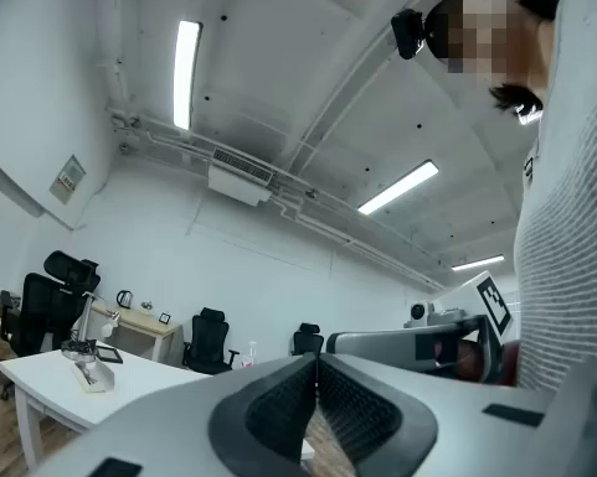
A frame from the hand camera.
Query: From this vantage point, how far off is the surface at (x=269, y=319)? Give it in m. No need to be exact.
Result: It's roughly 2.81 meters from the lens.
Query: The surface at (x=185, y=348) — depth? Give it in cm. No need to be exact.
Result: Estimated at 173 centimeters.
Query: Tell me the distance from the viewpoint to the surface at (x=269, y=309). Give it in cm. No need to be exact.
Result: Somewhere near 286 centimeters.
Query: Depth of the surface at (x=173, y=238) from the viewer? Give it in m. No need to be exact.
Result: Around 2.60 meters.
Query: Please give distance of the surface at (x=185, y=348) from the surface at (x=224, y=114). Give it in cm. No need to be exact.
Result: That's roughly 306 centimeters.
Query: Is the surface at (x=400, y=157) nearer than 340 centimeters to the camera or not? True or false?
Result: true
